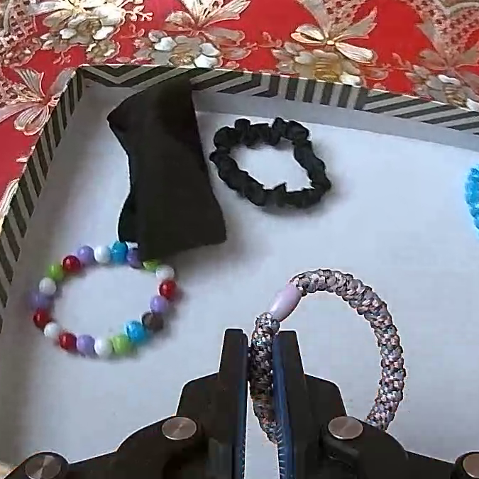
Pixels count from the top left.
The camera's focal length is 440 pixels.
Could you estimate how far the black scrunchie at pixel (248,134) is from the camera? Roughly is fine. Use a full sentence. The distance from the camera to the black scrunchie at pixel (248,134) is 26 cm.
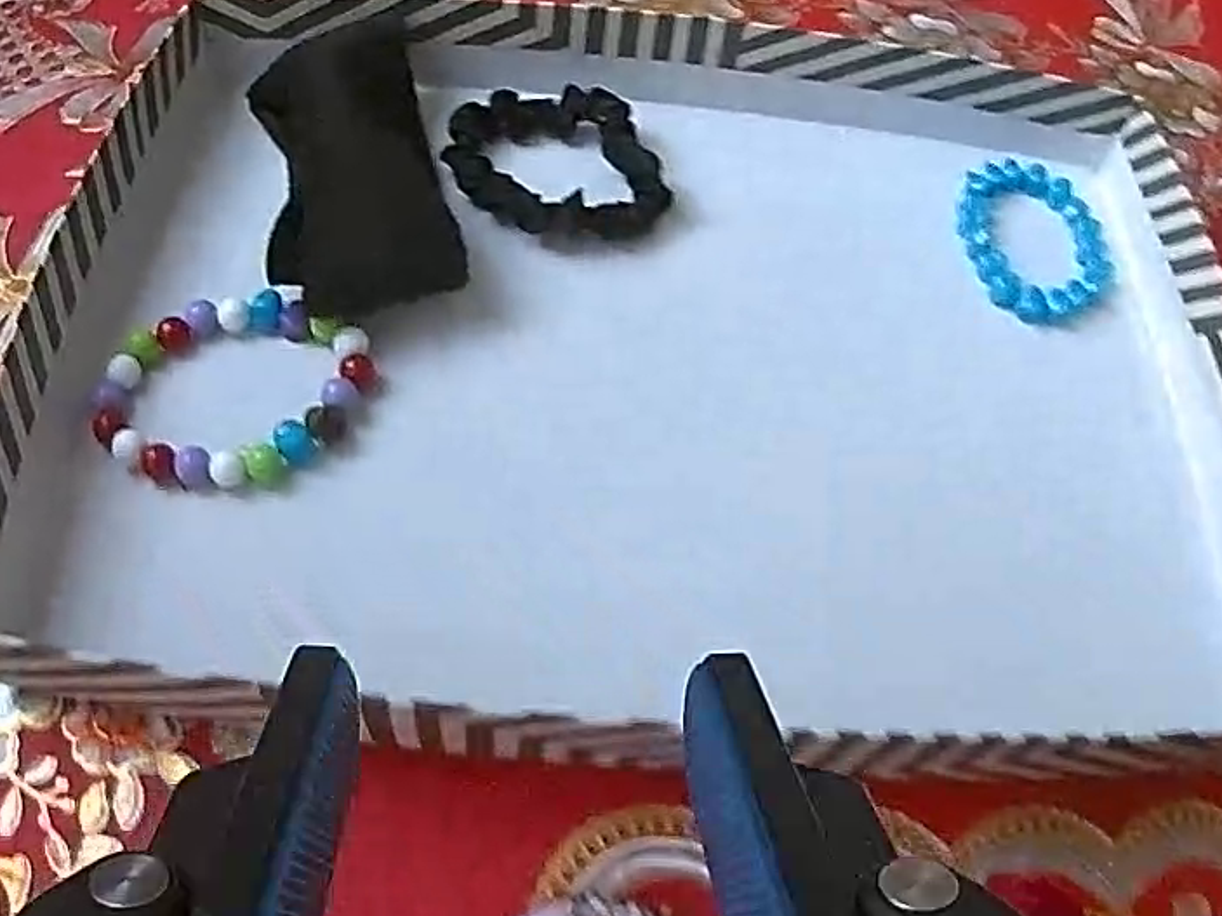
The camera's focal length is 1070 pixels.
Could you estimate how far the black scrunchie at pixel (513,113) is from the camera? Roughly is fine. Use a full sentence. The distance from the camera to the black scrunchie at pixel (513,113) is 33 cm.
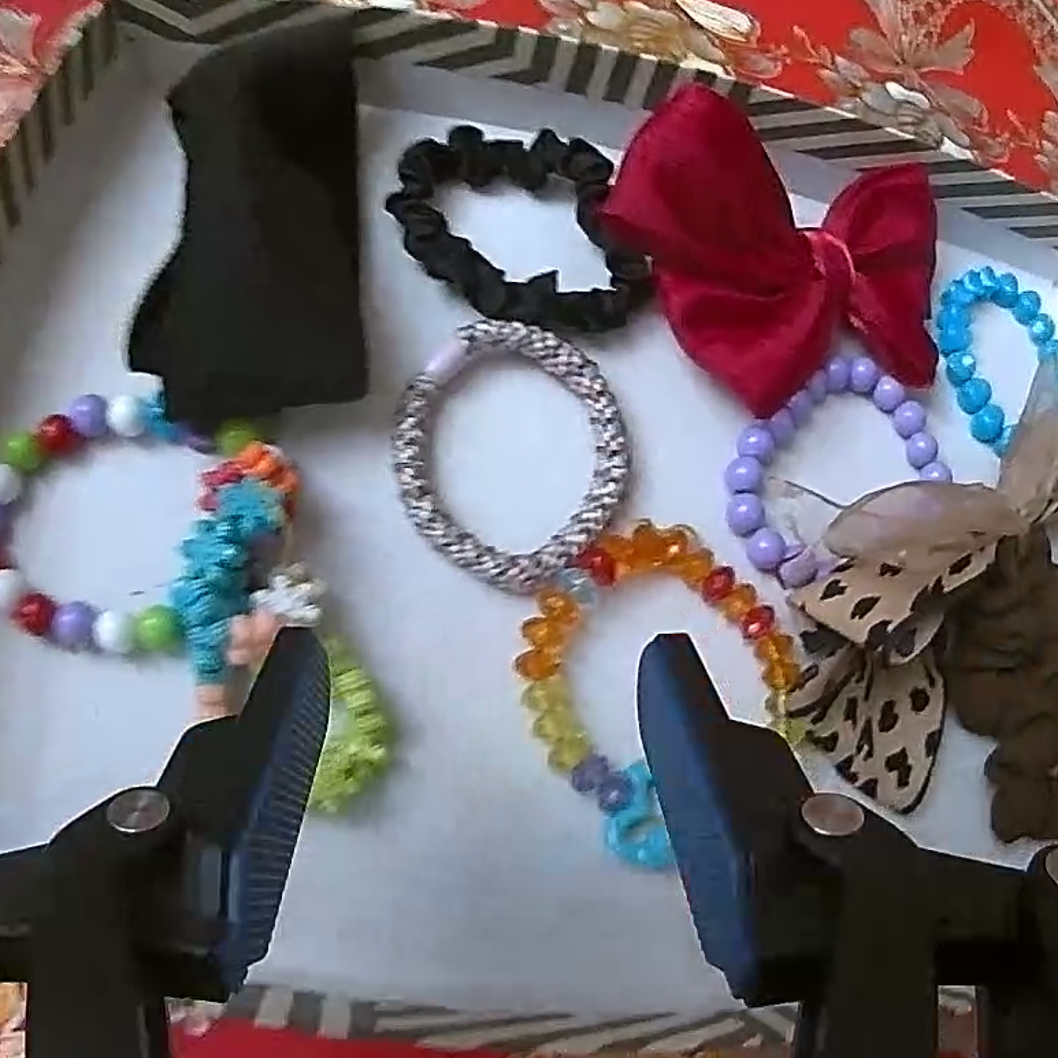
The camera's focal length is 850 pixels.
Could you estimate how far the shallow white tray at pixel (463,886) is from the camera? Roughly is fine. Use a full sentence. The distance from the camera to the shallow white tray at pixel (463,886) is 16 cm.
